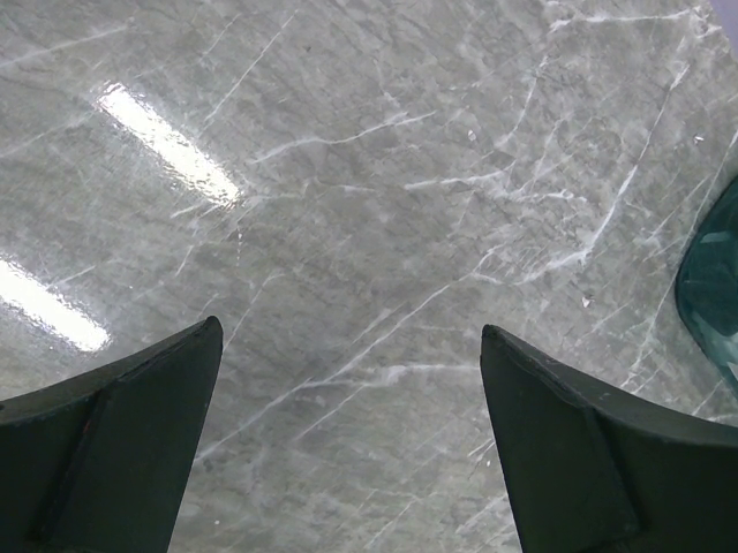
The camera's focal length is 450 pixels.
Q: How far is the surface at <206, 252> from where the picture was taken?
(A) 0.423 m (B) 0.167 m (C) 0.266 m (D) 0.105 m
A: (C)
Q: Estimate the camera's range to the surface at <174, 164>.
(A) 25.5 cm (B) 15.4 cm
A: (A)
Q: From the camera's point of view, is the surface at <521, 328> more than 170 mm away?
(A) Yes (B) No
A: (A)
